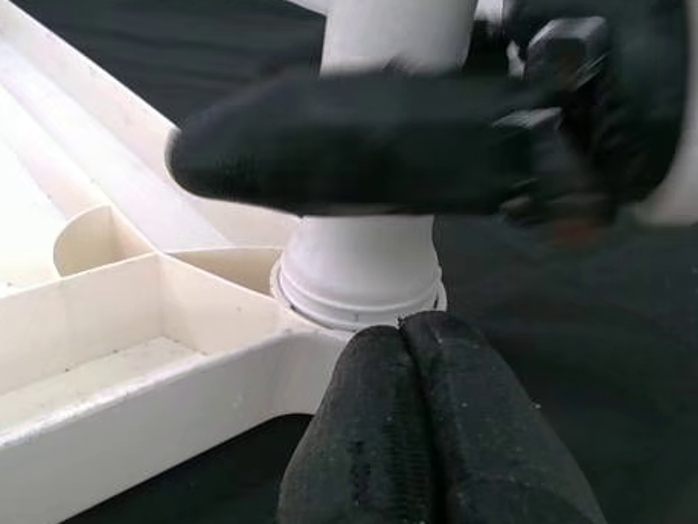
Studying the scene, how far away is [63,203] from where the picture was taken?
0.888ft

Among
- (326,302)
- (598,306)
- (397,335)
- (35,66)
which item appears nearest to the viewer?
(397,335)

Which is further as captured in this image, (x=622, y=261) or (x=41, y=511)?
(x=622, y=261)

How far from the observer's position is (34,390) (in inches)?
7.48

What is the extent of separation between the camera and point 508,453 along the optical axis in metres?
0.062

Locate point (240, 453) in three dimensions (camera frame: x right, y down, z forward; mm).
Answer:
(-33, 57, 184)

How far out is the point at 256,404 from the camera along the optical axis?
184 mm

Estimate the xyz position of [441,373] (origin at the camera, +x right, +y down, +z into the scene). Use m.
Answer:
(0.011, 0.014, 0.075)

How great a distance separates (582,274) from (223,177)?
231 mm

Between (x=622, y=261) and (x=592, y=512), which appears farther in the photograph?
(x=622, y=261)

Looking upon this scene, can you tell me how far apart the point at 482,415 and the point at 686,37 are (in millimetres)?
92

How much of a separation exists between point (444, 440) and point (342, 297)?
0.115 metres

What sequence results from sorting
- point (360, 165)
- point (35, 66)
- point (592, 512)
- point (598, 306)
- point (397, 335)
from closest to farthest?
point (592, 512)
point (397, 335)
point (360, 165)
point (598, 306)
point (35, 66)

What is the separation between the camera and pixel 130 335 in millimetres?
208

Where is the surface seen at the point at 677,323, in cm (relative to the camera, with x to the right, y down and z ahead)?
(15.2, 2.9, 28.3)

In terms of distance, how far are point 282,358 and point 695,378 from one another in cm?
17.8

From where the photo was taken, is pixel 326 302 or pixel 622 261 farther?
pixel 622 261

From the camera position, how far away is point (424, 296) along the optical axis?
189mm

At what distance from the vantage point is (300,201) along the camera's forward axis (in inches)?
4.96

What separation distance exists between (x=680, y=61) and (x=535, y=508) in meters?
0.096

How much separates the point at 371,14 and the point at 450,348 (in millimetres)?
100

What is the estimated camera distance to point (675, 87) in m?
0.116

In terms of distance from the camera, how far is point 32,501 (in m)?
0.148
